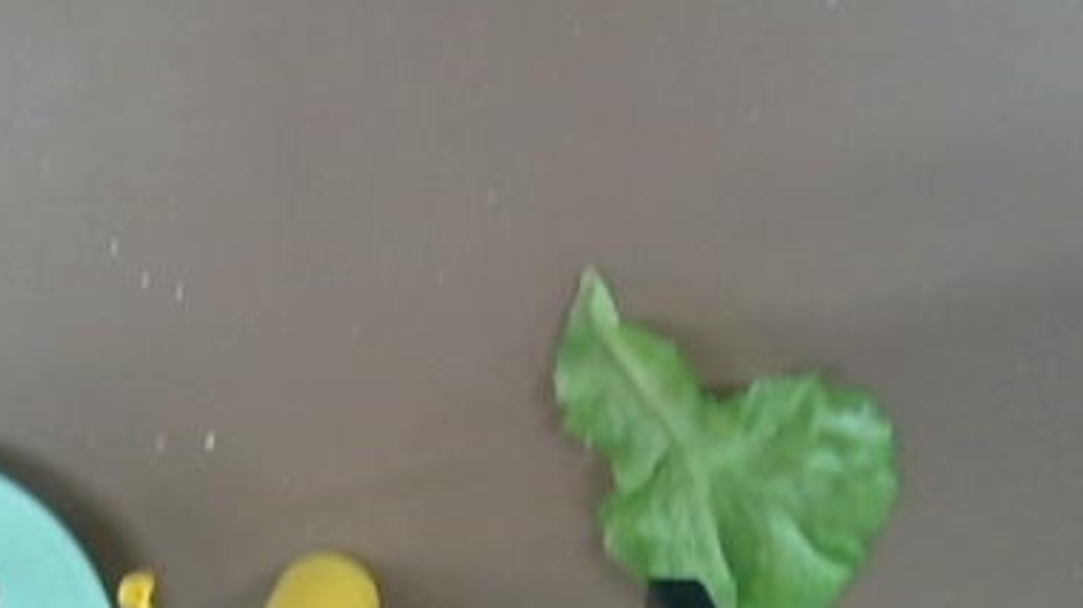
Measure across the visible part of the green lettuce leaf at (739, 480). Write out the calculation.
Actual size ≈ 14.4 cm
Edges: (559, 398), (871, 541)
Size in pixels = √((871 − 559)² + (541 − 398)²) = 343 px
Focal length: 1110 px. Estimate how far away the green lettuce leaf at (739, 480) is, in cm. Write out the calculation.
Distance from the camera = focal length × actual size ÷ size in pixels = 1110 × 14.4 ÷ 343 = 46.6 cm
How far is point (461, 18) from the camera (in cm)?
46.1
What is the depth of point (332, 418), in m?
0.484
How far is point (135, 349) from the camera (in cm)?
48.8
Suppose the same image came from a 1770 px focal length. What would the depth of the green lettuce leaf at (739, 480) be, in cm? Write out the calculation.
Distance from the camera = focal length × actual size ÷ size in pixels = 1770 × 14.4 ÷ 343 = 74.3 cm
